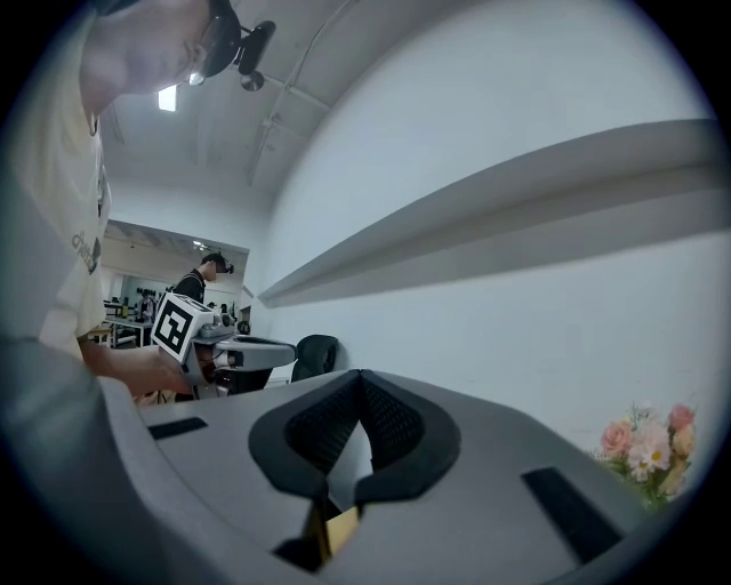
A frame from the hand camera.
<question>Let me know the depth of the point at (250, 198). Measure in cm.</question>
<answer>About 205.9 cm</answer>
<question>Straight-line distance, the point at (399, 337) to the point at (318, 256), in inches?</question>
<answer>About 17.8 in</answer>
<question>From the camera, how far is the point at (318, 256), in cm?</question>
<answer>About 69.8 cm</answer>
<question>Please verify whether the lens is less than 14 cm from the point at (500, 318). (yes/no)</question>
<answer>No</answer>
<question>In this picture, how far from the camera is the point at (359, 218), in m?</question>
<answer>About 0.513 m</answer>
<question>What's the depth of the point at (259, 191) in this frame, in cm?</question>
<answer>About 215.5 cm</answer>
